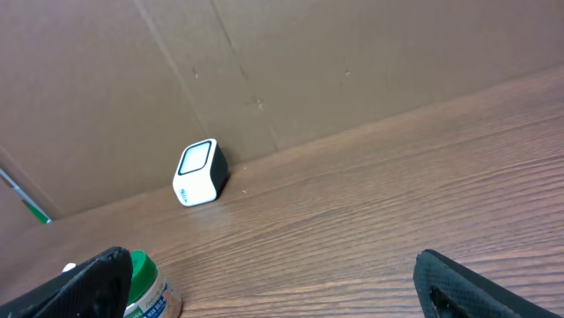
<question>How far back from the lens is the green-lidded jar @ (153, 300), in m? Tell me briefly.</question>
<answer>About 0.310 meters.</answer>
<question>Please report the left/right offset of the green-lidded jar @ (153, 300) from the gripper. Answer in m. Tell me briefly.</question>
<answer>Just about 0.139 meters left.</answer>
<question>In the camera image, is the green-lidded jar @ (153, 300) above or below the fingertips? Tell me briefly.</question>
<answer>The green-lidded jar @ (153, 300) appears below the fingertips in the camera image.</answer>
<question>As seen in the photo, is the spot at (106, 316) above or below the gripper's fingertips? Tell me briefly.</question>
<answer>The spot at (106, 316) appears below the gripper's fingertips in the photo.</answer>
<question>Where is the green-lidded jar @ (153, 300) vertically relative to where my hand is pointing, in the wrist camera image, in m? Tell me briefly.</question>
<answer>I'd say 0.200 meters down.</answer>
